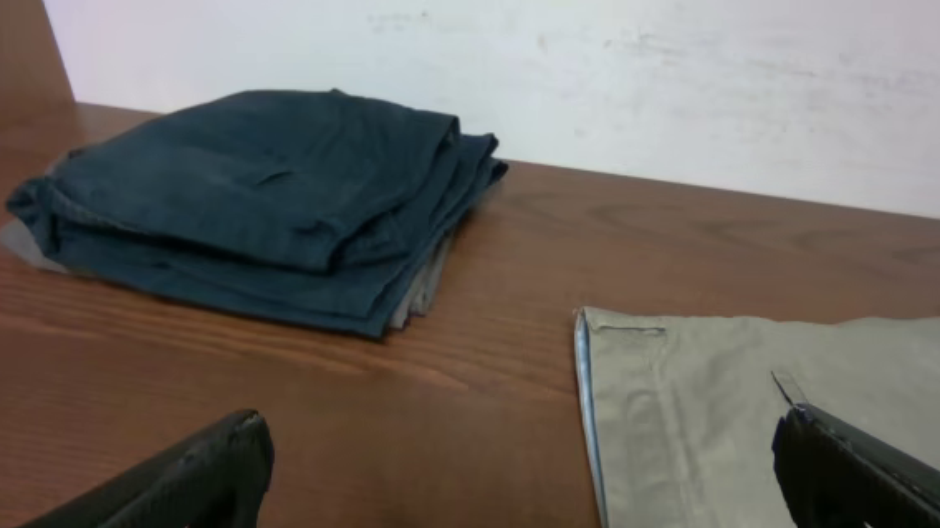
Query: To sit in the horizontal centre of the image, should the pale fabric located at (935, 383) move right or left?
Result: left
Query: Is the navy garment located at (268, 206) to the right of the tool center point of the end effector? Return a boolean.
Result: false
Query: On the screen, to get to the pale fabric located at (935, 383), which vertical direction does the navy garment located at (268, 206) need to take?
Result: down
